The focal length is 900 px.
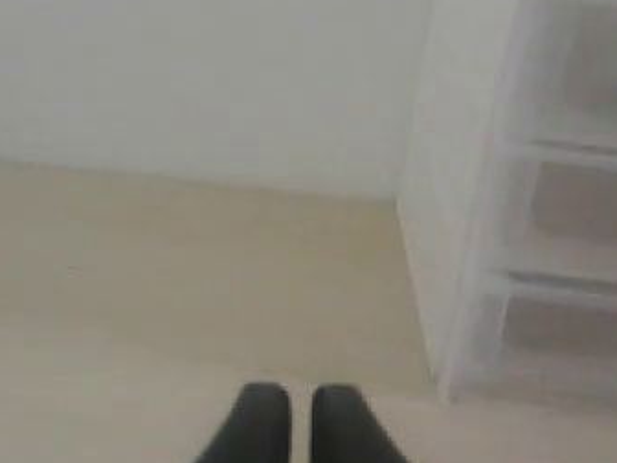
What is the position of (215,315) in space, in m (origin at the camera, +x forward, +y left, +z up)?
(0.516, 0.053, -0.048)

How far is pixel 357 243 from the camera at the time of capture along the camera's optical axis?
2.037 feet

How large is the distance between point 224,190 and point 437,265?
222 millimetres

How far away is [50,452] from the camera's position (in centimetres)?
39.8

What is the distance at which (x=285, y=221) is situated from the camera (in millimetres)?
640

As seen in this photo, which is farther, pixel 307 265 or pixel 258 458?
pixel 307 265

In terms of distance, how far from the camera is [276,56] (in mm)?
626

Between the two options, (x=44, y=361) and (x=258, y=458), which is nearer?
(x=258, y=458)

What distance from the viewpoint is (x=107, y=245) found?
57.4 centimetres

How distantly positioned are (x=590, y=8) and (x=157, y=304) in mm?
280

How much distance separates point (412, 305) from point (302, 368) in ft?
0.340

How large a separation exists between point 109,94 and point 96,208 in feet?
0.273

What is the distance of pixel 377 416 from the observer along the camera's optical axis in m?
0.449

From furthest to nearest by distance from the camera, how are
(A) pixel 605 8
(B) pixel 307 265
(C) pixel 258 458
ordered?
(B) pixel 307 265 > (A) pixel 605 8 > (C) pixel 258 458

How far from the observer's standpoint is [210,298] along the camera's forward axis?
53.2cm

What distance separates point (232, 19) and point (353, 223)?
16.5 centimetres

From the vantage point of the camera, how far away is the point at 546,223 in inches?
17.80

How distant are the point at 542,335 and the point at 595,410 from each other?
0.048 metres

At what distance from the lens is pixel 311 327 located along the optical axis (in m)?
0.515

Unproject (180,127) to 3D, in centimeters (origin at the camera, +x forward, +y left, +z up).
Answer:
(65.2, 9.2, 7.5)

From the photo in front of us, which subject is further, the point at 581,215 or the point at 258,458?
the point at 581,215

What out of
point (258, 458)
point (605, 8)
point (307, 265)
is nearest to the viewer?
point (258, 458)

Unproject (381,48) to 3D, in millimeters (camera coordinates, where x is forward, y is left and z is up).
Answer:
(623, -50, 126)
